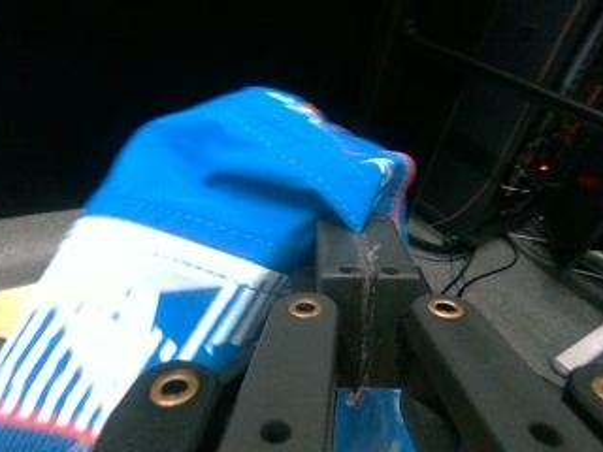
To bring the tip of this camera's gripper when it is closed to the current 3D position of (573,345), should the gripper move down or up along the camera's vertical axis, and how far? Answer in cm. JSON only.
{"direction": "down", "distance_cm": 40.5}

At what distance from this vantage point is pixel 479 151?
4.498 ft

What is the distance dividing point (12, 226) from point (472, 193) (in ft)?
5.18

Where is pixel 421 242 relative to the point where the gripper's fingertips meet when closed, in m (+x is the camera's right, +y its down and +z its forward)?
(0.491, 0.061, 1.595)

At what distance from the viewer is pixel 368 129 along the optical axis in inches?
59.41

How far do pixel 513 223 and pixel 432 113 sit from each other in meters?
0.84

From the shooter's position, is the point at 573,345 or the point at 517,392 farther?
the point at 573,345

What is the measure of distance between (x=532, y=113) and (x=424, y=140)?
336 mm

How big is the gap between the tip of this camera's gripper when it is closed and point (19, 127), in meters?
1.22

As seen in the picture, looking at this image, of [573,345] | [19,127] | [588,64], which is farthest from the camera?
[588,64]

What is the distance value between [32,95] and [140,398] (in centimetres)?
121.4

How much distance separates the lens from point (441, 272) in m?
1.63

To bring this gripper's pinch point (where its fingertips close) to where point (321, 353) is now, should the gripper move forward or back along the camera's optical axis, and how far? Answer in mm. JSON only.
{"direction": "back", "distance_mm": 51}

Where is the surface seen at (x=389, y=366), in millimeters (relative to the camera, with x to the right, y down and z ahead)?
(18, 28, 82)

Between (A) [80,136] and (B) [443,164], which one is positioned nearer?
(A) [80,136]

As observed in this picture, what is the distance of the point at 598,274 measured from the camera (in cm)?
170.8

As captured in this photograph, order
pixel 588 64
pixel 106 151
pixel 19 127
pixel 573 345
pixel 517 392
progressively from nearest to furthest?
pixel 517 392, pixel 19 127, pixel 106 151, pixel 573 345, pixel 588 64

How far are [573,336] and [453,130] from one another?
86.5 cm

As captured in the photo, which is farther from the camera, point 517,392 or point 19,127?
point 19,127

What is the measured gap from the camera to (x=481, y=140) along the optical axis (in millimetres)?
1350

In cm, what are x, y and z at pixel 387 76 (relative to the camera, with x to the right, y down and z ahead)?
(29.5, -51.4, 139.6)

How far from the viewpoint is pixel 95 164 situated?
1.22 meters

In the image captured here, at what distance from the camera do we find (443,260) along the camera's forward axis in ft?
5.54

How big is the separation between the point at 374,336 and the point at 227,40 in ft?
4.03

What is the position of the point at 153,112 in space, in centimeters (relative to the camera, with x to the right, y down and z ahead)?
(-42.9, -33.2, 119.7)

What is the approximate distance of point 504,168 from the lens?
1.36 m

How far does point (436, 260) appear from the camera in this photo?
5.511 feet
